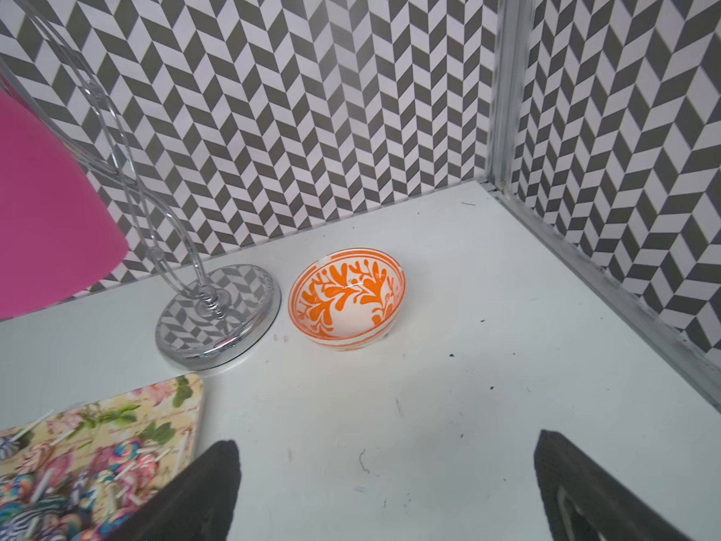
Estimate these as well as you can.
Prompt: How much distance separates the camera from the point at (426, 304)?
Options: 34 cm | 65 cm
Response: 34 cm

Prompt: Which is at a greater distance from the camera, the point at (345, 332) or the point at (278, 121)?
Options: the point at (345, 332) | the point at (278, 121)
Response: the point at (278, 121)

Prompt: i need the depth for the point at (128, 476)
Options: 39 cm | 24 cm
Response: 24 cm

